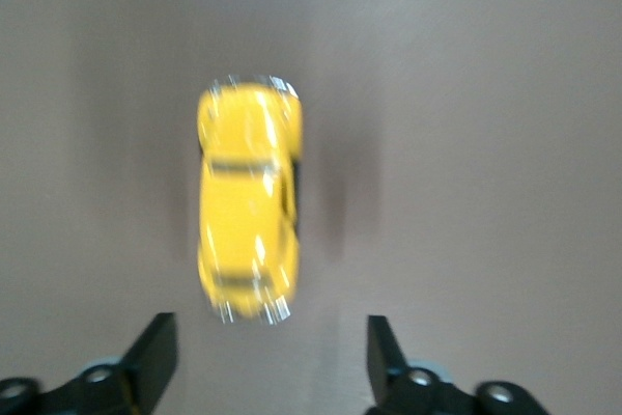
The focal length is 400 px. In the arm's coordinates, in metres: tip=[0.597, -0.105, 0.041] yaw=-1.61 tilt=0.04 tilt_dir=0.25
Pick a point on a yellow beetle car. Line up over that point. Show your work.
Yellow beetle car: at (249, 115)
Spot straight below the gripper: (280, 294)
Error right in the picture: about -0.007 m
Error up in the picture: about 0.087 m
Picture right, in the arm's axes = (cos(yaw), sin(yaw)) = (cos(-1.61), sin(-1.61)) = (-0.039, -0.999)
Picture up, in the arm's axes = (-sin(yaw), cos(yaw)) = (0.999, -0.039)
Move = error right * picture right + error up * picture up = -0.007 * (-0.039, -0.999) + 0.087 * (0.999, -0.039) = (0.087, 0.004) m
Goal = tip + move = (0.597, -0.105) + (0.087, 0.004) = (0.684, -0.101) m
Length of the move = sqrt(0.087^2 + 0.004^2) = 0.087 m
Already lined up (within 0.02 m)? 0.087 >= 0.02, so no
